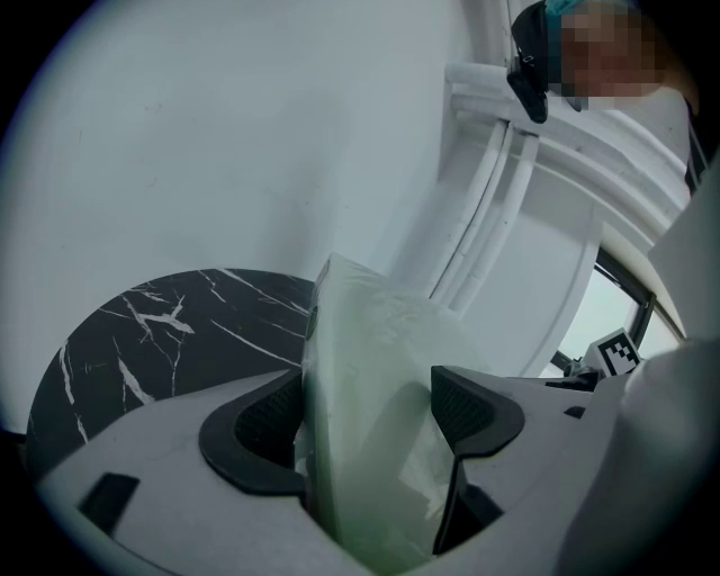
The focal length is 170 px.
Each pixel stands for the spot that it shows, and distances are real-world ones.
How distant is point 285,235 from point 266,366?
367 millimetres

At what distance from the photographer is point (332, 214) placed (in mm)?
530

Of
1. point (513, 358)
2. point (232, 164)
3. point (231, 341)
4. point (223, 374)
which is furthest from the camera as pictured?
point (513, 358)

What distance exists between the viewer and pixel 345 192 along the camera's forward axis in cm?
52.5

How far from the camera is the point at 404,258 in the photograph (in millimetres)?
1078

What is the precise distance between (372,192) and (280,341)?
0.611 m

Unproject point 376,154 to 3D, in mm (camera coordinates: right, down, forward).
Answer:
(52, -480, 520)

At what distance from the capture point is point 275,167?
0.327 meters

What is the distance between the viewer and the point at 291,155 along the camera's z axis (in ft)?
1.110

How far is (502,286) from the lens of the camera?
79.2cm

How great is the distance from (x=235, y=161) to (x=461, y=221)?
0.883m

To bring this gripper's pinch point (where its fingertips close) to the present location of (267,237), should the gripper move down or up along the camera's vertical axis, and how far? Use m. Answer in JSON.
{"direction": "up", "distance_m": 0.186}

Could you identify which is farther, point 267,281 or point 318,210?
point 318,210

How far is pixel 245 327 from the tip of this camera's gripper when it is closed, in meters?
0.223

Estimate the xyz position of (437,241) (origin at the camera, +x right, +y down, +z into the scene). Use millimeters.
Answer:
(461, -285, 974)

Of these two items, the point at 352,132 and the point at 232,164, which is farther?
the point at 352,132

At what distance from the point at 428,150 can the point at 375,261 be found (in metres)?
0.677

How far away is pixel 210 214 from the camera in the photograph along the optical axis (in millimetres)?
274

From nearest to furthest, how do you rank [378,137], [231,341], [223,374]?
[223,374] → [231,341] → [378,137]

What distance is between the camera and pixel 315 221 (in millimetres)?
498

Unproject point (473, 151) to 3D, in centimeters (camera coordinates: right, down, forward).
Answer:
(75.5, -92.9, 84.6)

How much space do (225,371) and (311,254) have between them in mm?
449

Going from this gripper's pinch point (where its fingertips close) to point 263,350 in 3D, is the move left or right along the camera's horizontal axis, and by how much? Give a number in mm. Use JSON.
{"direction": "left", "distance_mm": 146}

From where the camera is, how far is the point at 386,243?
0.881 meters

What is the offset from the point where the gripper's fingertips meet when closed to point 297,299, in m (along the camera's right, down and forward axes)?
(-0.165, -0.024, 0.288)

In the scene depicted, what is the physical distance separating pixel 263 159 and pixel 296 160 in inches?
3.35

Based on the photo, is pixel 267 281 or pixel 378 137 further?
pixel 378 137
